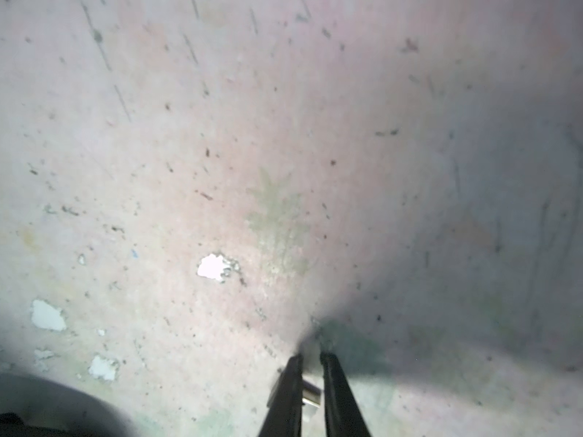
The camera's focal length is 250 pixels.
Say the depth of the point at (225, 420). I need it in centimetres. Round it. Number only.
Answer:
12
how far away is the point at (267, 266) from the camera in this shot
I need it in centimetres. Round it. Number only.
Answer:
9
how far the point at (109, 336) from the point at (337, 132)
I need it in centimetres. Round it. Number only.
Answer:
13
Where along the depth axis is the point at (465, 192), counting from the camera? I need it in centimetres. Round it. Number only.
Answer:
6
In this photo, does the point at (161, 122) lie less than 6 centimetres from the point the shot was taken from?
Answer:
nope
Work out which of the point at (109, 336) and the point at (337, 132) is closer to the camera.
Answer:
point at (337, 132)
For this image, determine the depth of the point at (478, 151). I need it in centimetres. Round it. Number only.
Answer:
6
